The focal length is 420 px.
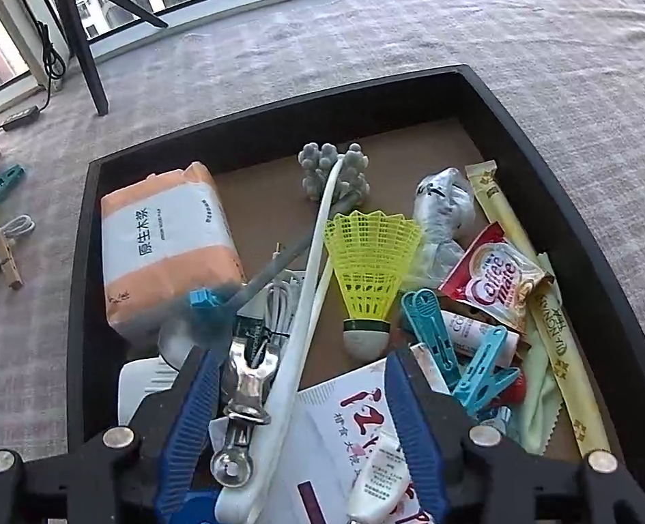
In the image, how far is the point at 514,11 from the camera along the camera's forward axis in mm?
431

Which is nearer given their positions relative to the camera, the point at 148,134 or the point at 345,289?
the point at 345,289

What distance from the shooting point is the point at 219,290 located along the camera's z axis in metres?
0.23

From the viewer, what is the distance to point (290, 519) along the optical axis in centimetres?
16.8

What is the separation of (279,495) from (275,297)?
0.11 m

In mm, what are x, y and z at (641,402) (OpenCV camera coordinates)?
(175, 77, 170)

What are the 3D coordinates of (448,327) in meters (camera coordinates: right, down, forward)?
(0.069, 0.036, 0.219)

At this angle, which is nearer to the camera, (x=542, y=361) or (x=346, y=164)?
(x=542, y=361)

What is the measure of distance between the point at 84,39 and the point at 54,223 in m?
0.21

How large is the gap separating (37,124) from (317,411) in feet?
1.63

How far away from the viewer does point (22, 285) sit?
0.30m

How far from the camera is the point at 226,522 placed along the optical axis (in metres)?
0.15

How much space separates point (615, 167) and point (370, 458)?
31.1 cm

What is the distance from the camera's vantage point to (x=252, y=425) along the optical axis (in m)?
0.18

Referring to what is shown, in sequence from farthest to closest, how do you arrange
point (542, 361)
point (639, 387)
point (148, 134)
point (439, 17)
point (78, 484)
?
point (439, 17), point (148, 134), point (542, 361), point (639, 387), point (78, 484)

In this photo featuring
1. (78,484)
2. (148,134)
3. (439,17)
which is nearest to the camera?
(78,484)

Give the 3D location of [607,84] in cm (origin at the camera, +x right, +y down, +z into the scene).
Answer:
(31.1, -18.7, 34.8)

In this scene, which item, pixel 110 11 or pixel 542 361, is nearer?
pixel 542 361

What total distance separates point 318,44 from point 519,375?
38.4 centimetres

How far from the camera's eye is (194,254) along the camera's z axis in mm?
234

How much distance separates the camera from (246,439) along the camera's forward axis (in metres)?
0.17

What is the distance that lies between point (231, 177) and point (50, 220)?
185 mm

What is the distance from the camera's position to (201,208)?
254 mm
